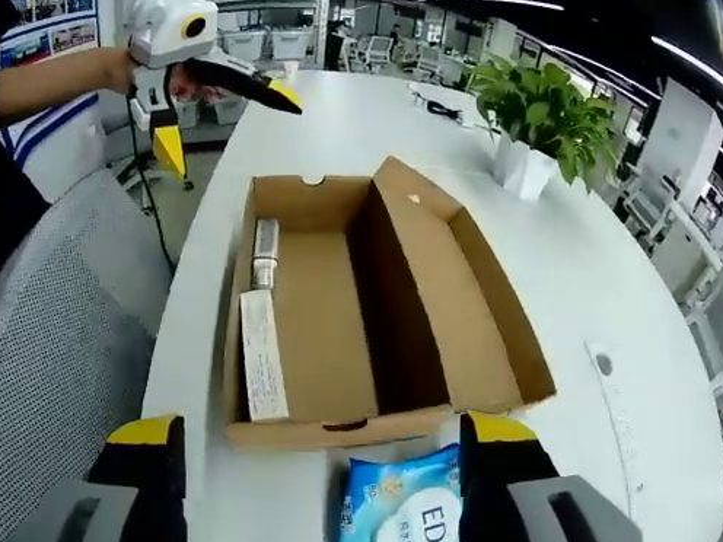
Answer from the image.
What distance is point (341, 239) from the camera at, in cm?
approx. 42.5 centimeters
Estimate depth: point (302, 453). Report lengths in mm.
approx. 229 millimeters
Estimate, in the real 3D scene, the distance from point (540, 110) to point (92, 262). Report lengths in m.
approx. 0.721 meters
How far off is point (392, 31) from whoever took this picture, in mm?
approx. 4949 millimeters
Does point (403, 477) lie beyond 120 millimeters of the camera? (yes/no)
yes
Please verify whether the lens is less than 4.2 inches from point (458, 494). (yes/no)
no
